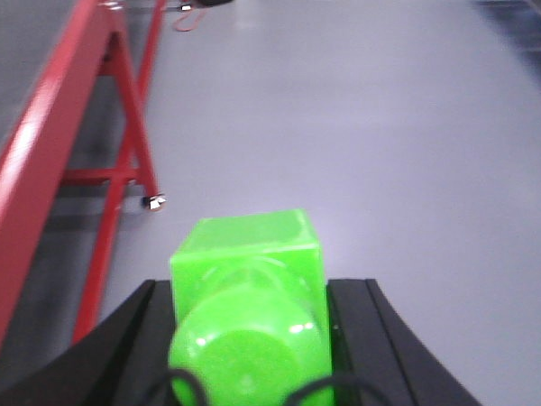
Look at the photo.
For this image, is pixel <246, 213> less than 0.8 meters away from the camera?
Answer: No
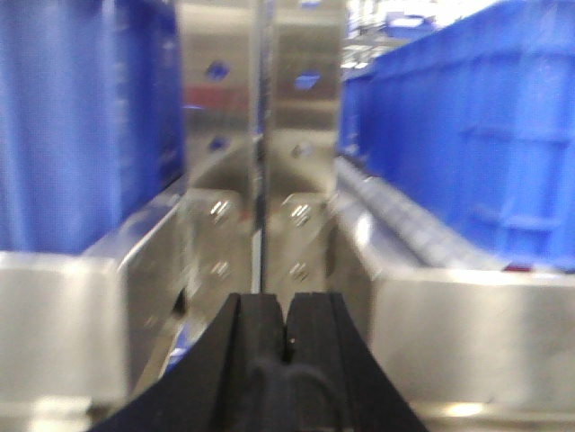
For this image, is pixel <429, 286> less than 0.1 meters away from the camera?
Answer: No
